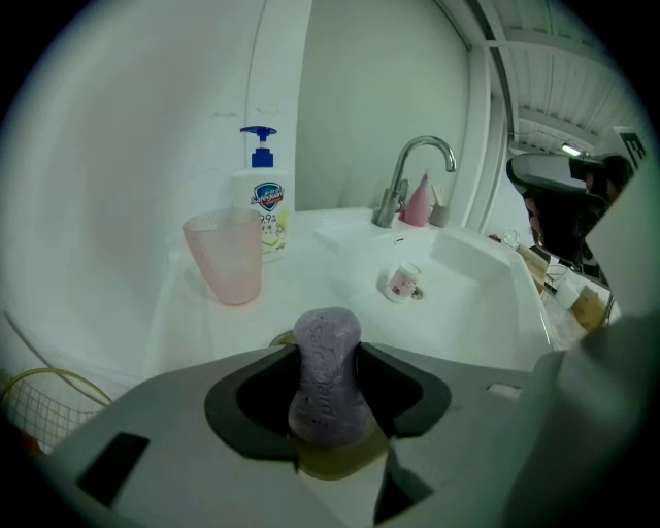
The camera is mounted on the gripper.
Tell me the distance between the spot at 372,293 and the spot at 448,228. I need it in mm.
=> It comes to 572 millimeters.
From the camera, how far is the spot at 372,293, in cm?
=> Its depth is about 38.9 centimeters.
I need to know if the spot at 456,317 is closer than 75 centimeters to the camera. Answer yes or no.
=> Yes.
